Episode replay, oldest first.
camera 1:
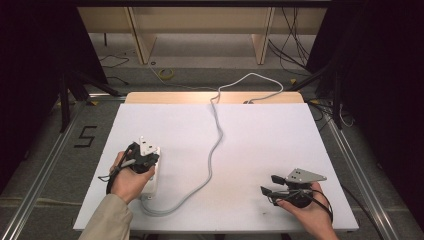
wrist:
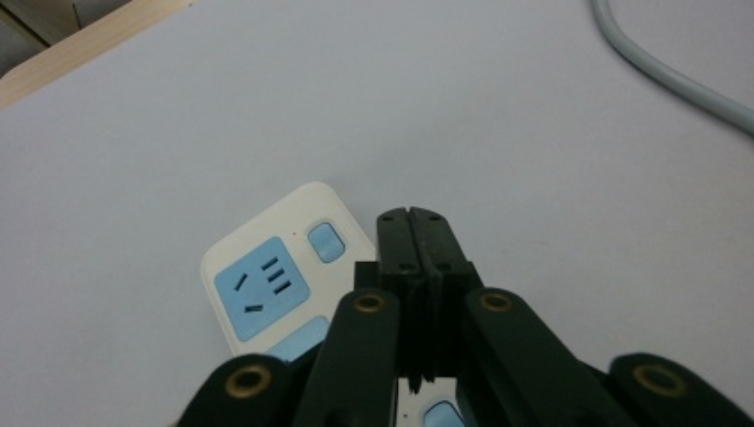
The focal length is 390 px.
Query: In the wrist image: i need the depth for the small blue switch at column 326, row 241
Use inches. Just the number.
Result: 6
